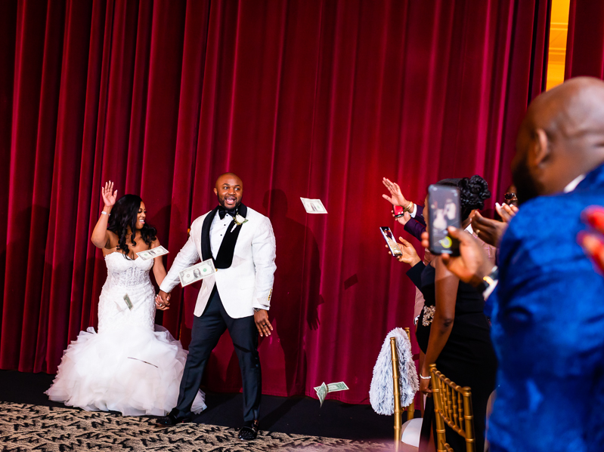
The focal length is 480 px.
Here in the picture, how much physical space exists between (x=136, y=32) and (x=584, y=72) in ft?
12.1

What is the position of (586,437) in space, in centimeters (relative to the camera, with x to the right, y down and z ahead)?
(44, 32, 75)

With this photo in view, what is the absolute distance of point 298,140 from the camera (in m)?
3.97

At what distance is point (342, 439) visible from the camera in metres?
3.12

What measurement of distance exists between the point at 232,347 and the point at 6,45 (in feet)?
11.5

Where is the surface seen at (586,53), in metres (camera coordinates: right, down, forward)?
(2.14, -1.31, 3.67)

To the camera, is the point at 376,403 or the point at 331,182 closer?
the point at 376,403

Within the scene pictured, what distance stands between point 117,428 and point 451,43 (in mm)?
3680

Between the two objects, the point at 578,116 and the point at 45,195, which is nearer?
the point at 578,116

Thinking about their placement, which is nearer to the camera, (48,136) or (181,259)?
(181,259)

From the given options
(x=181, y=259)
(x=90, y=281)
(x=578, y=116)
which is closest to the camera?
(x=578, y=116)

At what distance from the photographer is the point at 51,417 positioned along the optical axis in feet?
10.1

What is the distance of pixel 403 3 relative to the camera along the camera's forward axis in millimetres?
3857

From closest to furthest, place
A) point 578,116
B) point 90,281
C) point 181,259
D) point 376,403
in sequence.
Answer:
point 578,116
point 376,403
point 181,259
point 90,281

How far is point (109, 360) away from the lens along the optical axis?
3.38 metres

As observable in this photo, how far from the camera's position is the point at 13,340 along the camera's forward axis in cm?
430

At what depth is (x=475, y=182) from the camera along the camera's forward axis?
7.67 feet

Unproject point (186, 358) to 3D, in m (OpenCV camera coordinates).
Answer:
(-0.84, 0.96, 3.49)

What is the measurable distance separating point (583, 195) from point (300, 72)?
3.47 m

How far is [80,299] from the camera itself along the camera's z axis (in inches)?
166

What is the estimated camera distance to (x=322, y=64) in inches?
157

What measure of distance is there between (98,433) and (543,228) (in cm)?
296

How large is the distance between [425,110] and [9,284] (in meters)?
3.93
